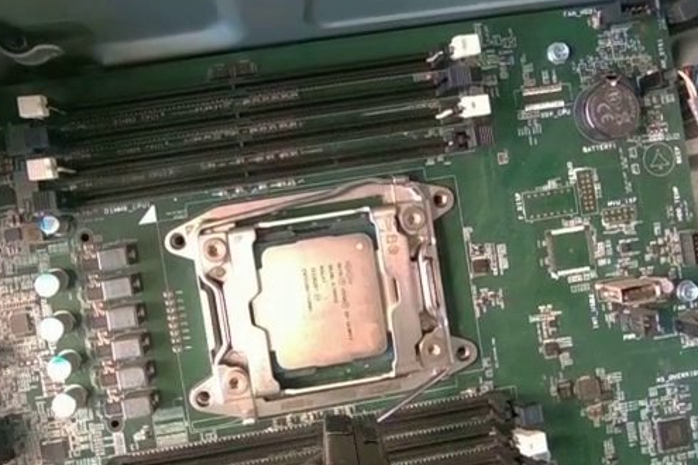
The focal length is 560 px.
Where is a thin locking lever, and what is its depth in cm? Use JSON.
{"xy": [416, 391], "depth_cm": 19.9}
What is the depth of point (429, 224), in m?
0.20
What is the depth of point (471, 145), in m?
0.19
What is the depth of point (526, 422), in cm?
18.3
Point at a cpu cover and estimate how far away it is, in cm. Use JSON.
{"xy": [237, 323], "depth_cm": 19.1}
